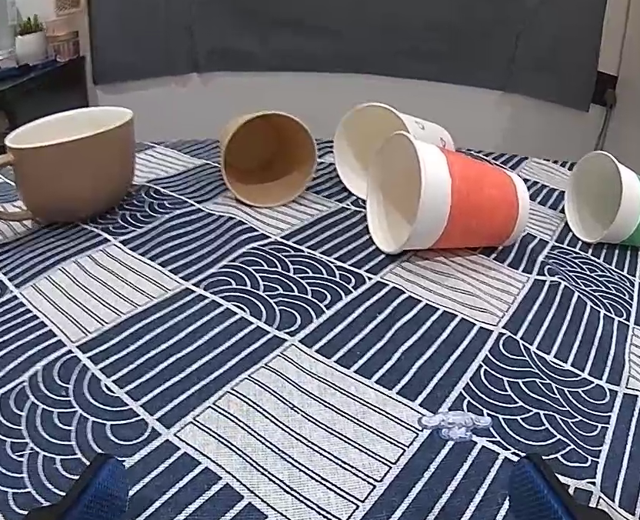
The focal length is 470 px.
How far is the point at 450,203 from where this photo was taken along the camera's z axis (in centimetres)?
25.9

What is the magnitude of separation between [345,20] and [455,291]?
0.809 metres

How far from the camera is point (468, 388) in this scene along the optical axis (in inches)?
7.70

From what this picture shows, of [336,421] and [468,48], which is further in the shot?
[468,48]

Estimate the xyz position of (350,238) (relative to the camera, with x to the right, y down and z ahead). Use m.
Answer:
(0.020, -0.014, 0.308)

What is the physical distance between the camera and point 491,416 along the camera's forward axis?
181 millimetres

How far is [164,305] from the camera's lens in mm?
234

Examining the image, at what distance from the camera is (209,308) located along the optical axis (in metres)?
0.233

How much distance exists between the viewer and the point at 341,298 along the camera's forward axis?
0.812 feet

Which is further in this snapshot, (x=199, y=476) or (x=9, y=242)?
(x=9, y=242)

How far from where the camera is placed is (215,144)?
0.472 metres

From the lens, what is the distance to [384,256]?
11.42 inches

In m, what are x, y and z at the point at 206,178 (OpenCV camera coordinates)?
(-0.095, -0.071, 0.390)

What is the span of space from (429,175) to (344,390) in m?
0.129

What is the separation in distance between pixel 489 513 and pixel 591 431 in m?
0.071

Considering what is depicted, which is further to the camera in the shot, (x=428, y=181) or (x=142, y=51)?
(x=142, y=51)

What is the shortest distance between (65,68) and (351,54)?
22.95 inches

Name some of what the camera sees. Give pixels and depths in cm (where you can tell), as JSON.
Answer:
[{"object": "orange-banded paper cup", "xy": [450, 200], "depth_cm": 25.9}, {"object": "tan mug", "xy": [76, 161], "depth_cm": 27.9}, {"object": "brown paper cup", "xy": [267, 158], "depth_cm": 35.9}, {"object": "small clear scrap", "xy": [454, 425]}, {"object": "green-banded cup", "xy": [621, 200], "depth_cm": 30.0}]
